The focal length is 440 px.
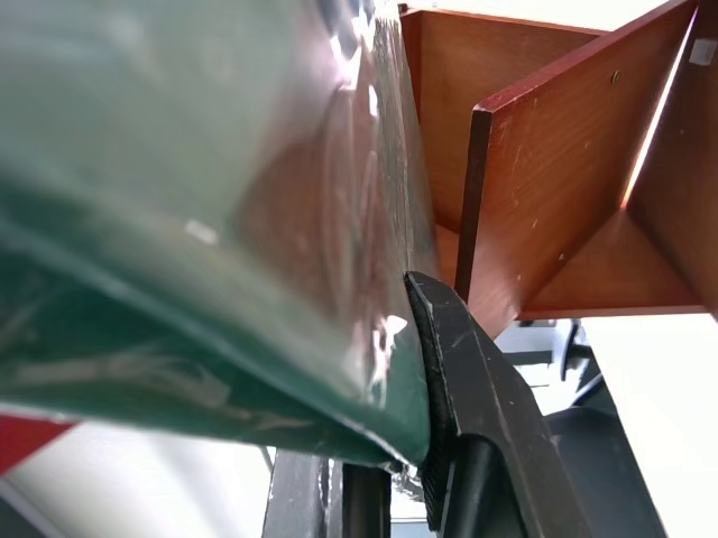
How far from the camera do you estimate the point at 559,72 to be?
0.678ft

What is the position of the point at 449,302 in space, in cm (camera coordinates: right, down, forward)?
(1.6, 0.6, 8.0)

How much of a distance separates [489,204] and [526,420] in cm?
17.3

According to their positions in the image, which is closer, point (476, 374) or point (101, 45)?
point (101, 45)

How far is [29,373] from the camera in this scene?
46 mm

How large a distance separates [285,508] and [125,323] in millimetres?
35

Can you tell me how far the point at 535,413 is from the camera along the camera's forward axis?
0.206 ft

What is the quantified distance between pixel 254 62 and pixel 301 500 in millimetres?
63

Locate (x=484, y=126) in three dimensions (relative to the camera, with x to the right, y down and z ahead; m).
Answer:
(0.053, -0.062, 0.188)

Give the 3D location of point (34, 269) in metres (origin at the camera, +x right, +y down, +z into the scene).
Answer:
(-0.032, 0.000, 0.043)

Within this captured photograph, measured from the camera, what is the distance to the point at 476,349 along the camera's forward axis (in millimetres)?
70

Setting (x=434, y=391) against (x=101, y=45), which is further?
(x=434, y=391)

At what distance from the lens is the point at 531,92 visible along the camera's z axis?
19.6cm

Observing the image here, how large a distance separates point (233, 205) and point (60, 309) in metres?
0.022

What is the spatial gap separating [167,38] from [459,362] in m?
0.058

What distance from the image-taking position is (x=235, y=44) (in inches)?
2.36

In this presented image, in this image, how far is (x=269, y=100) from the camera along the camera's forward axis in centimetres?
6.4

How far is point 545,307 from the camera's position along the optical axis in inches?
13.24

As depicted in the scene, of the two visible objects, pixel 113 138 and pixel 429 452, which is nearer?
pixel 113 138

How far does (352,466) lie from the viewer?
6.4cm

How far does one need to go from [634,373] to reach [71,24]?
0.409m
